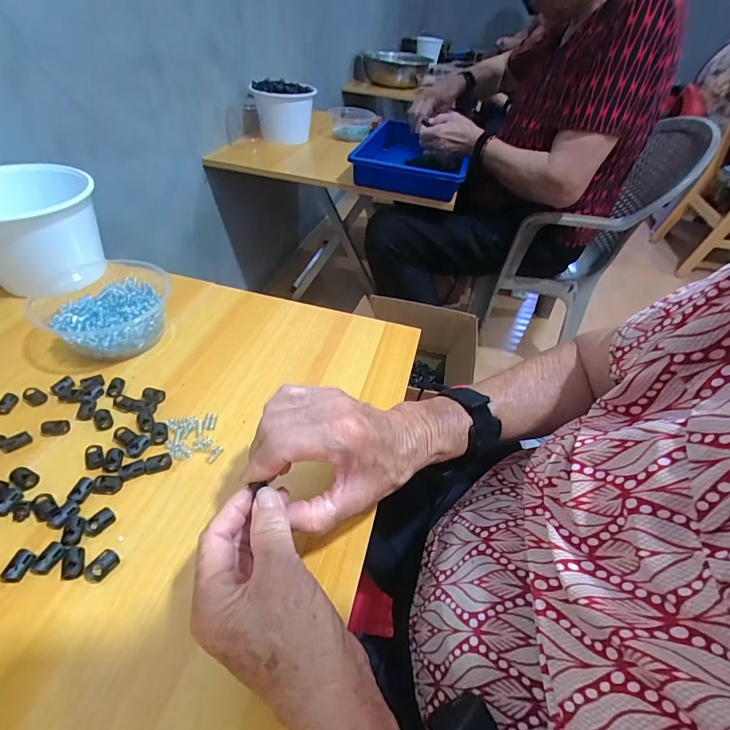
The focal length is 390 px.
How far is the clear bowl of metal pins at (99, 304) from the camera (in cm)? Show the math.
Edges: (27, 310), (165, 310)
Real span: about 16.0 cm
Apparent span = 165 - 27 = 138 px
Distance = focal length * real span / apparent span = 390 * 16.0 / 138 = 45.2 cm
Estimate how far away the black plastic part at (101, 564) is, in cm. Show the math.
Edges: (86, 580), (116, 552)
Real span: about 3.0 cm
Apparent span = sqrt((116 - 86)^2 + (580 - 552)^2) = 41 px
Distance = focal length * real span / apparent span = 390 * 3.0 / 41 = 28.5 cm
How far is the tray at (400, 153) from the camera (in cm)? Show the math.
Edges: (351, 151), (467, 173)
Real span: about 27.8 cm
Apparent span = sqrt((467 - 351)^2 + (173 - 151)^2) = 118 px
Distance = focal length * real span / apparent span = 390 * 27.8 / 118 = 91.9 cm
